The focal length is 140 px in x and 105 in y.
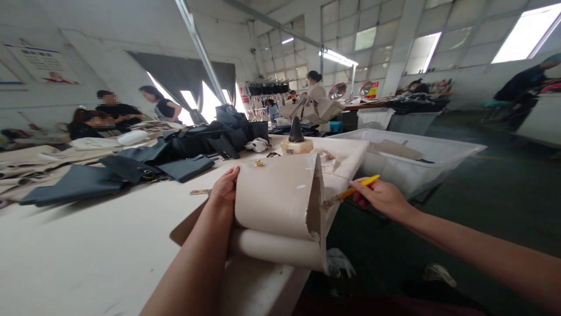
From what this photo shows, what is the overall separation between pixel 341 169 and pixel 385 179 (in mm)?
518

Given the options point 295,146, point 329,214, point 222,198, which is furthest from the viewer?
point 295,146

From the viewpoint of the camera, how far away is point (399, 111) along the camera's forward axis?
2508 millimetres

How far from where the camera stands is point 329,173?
1.695 ft

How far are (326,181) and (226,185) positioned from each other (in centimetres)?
31.2

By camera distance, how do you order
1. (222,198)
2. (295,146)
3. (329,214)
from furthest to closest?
(295,146)
(329,214)
(222,198)

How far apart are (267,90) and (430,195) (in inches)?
277.28

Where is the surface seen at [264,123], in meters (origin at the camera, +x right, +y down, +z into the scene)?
(-0.131, -0.323, 0.950)

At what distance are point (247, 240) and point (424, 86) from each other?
9.443m

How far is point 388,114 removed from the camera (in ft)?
7.617

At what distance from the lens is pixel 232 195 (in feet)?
0.977

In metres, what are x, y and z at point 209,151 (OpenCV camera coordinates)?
(-0.467, -0.064, 0.886)

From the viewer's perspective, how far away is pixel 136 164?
1.987 feet

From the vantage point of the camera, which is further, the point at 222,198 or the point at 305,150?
the point at 305,150

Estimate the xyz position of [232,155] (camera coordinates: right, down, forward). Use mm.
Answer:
(-270, -31, 746)

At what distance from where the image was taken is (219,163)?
0.728 metres

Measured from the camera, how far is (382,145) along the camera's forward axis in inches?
45.32

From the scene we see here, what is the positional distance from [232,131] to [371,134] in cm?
122.9

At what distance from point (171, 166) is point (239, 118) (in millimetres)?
479

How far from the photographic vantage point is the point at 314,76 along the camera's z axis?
2.135 m

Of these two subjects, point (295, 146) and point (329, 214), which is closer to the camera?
point (329, 214)

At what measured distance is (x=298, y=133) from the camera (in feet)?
1.937
